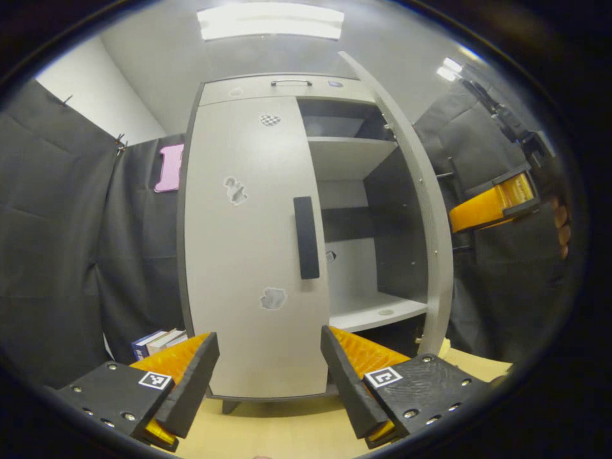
Prompt: the depth at the point at (201, 292), in cm? Leave out the unit.
Response: 31.9

Prompt: What's the spatial distance between the point at (401, 180) and the point at (354, 148), in cm? Leave out the unit.
Response: 16.2

Prompt: depth check: the point at (363, 366) vs the point at (108, 327), which is farther
Response: point at (108, 327)

Prompt: How much farther from the camera is the point at (401, 180) than the point at (287, 340), in cm? Leave out the unit.
Response: 17.9

Prompt: Depth estimate for the point at (126, 250), please. Use cm. Leave out the unit.
Response: 69.6

